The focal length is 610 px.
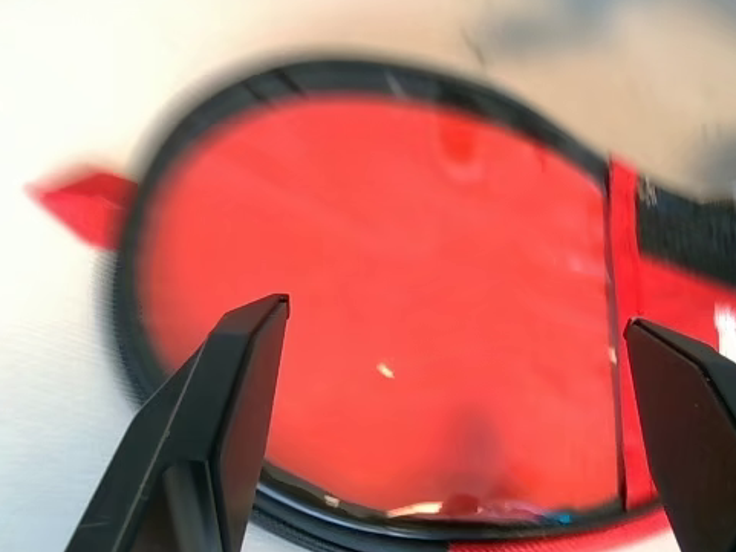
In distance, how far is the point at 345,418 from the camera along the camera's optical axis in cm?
20.4

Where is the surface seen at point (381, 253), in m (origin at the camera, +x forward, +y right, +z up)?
(0.237, 0.005, 0.009)

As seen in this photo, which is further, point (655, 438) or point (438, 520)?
point (438, 520)

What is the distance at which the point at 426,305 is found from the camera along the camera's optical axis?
22.9cm

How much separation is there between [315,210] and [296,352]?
0.199 feet

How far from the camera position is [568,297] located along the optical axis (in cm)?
23.7

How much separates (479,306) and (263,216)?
0.091 meters

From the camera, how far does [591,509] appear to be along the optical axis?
196 millimetres

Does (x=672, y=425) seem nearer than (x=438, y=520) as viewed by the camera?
Yes

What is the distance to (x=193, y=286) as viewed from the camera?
0.221 meters

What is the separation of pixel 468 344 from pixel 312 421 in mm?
64

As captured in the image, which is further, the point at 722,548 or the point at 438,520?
the point at 438,520

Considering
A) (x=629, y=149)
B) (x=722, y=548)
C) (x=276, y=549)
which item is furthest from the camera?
(x=629, y=149)

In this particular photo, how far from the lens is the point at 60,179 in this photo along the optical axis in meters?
0.238

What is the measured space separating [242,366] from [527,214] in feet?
0.610

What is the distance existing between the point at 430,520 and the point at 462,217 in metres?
0.120

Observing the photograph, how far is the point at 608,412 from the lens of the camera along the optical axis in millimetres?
215

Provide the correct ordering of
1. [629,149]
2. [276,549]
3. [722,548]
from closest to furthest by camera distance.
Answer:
1. [722,548]
2. [276,549]
3. [629,149]

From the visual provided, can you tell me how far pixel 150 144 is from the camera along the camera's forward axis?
0.251 metres

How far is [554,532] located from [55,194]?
216mm

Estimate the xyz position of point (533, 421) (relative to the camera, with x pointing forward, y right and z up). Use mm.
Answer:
(211, 59, -52)

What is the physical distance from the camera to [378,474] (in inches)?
7.72

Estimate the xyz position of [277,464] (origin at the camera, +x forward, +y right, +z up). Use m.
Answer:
(0.195, -0.029, -0.061)
